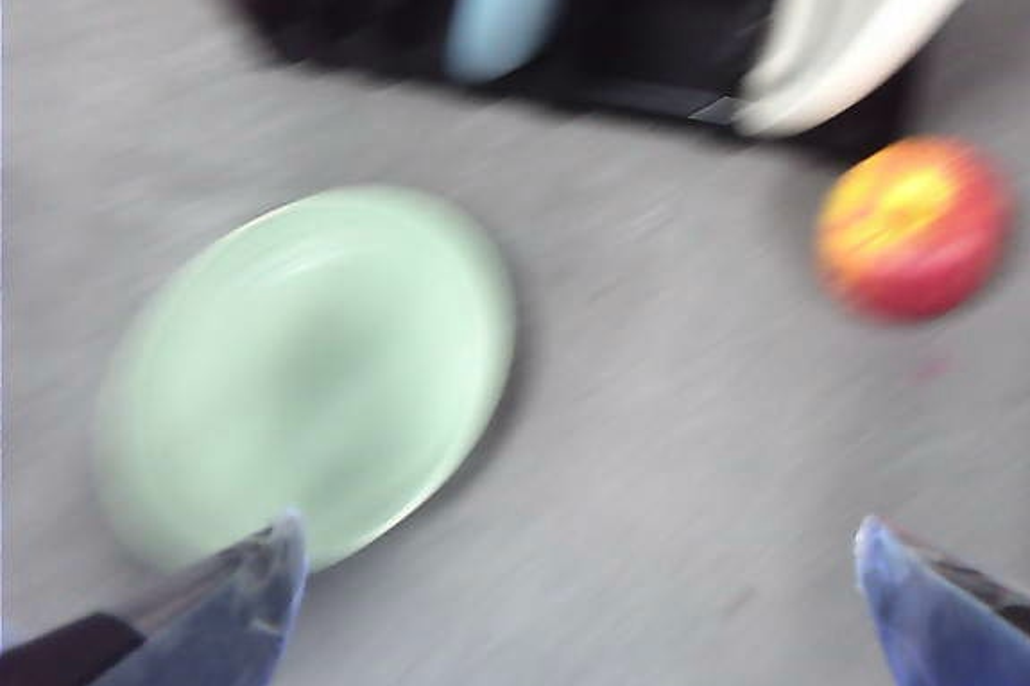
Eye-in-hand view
<question>How wide must the gripper open to fit around the green plate at (316,369)? A rough figure will do. Reply in plain English.</question>
<answer>The real width of the green plate at (316,369) is roughly 25 centimeters.</answer>
<question>What depth would a depth sensor at the camera report for the green plate at (316,369)? A rough figure will do. Reply in plain English.</question>
<answer>The range from the camera to the green plate at (316,369) is 44 centimeters.</answer>
